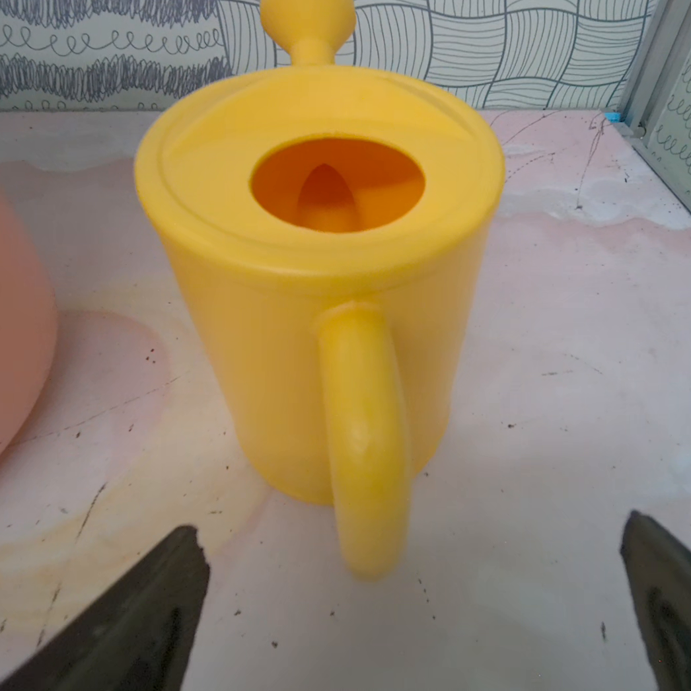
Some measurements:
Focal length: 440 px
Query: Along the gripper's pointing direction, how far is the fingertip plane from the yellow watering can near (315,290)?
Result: About 1.8 cm
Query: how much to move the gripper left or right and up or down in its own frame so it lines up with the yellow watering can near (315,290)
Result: 2.0 cm left and 4.8 cm up
